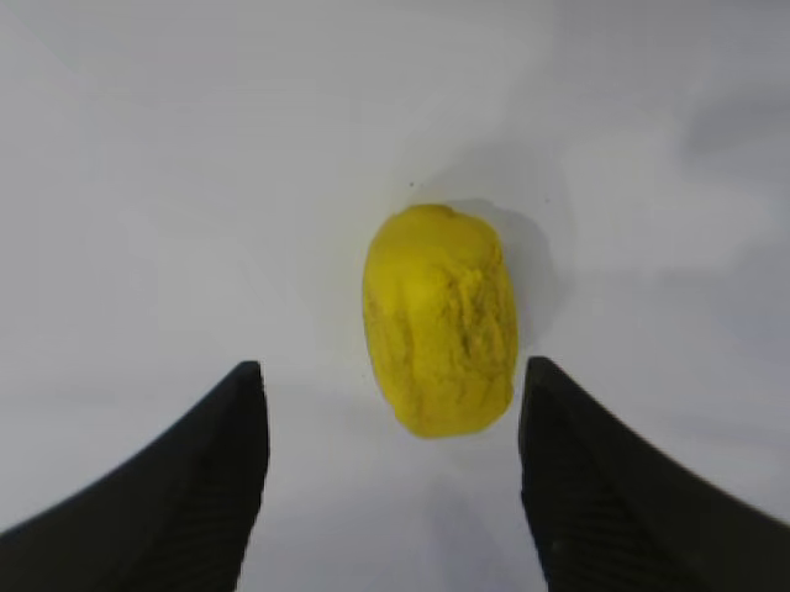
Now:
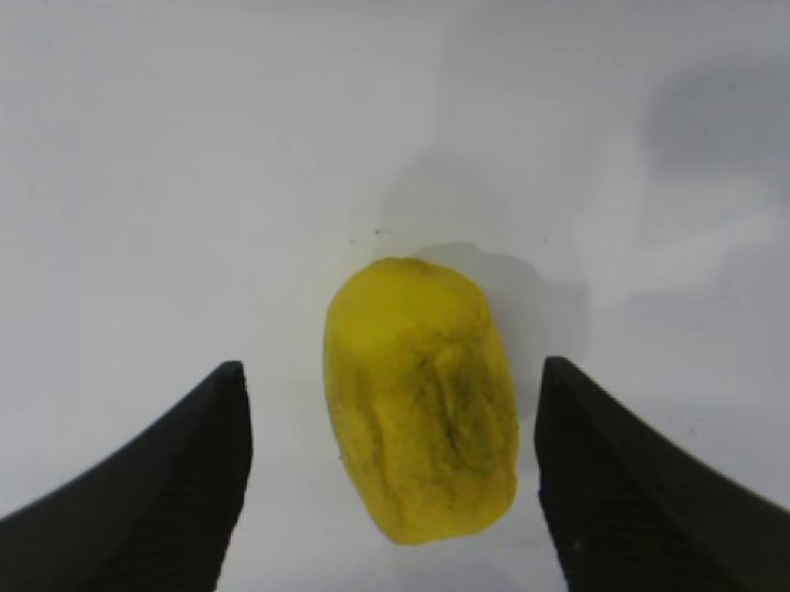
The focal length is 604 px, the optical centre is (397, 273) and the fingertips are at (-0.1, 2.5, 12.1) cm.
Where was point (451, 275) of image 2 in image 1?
[472, 219]
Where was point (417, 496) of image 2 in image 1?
[436, 390]
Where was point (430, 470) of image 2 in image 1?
[448, 369]
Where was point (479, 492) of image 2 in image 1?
[484, 391]
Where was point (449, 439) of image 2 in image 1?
[464, 346]
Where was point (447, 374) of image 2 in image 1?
[467, 294]
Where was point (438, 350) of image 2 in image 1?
[462, 275]
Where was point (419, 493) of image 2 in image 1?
[437, 388]
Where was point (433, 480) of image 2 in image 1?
[450, 378]
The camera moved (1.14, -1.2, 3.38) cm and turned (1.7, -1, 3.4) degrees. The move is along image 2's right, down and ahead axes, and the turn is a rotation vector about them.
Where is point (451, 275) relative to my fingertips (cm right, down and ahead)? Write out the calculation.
Same point in image 1: (472, 219)
Lens distortion: small
Without the rotation = (472, 219) rotated by (-1.7, 1, -3.4) degrees = (480, 232)
Parallax in y = 232 - 275 = -43 px
Pixels from centre = 232 - 273 = -41 px
Depth = (focal length * move down - pixels from centre * move ahead) / parallax = (604 * (-1.2) - (-41) * 3.38) / (-43) = (-724.8 - (-138.58)) / (-43) = -586.22 / (-43) = 13.6 cm
Right of the camera = (x - centre x) * depth / focal length = (451 - 397) * 13.6 / 604 = 1.2 cm
Down from the camera = (y - centre y) * depth / focal length = (275 - 273) * 13.6 / 604 = 0.0 cm
Offset = (right, down, depth) - fingertips = (1.2, 0.0, 13.6) - (-0.1, 2.5, 12.1) = (1.3, -2.5, 1.5) cm
If I closed now, would that point be between the fingertips? no
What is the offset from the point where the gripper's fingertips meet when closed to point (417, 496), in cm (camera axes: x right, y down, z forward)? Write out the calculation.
Same point in image 1: (436, 390)
Lens distortion: small
Without the rotation = (436, 390) rotated by (-1.7, 1, -3.4) degrees = (454, 406)
Parallax in y = 406 - 496 = -90 px
Pixels from centre = 406 - 273 = 133 px
Depth = (focal length * move down - pixels from centre * move ahead) / parallax = (604 * (-1.2) - 133 * 3.38) / (-90) = (-724.8 - 449.54) / (-90) = -1174.34 / (-90) = 13.0 cm
Right of the camera = (x - centre x) * depth / focal length = (417 - 397) * 13.0 / 604 = 0.4 cm
Down from the camera = (y - centre y) * depth / focal length = (496 - 273) * 13.0 / 604 = 4.8 cm
Offset = (right, down, depth) - fingertips = (0.4, 4.8, 13.0) - (-0.1, 2.5, 12.1) = (0.5, 2.3, 0.9) cm
If I closed now, would that point be between the fingertips? no
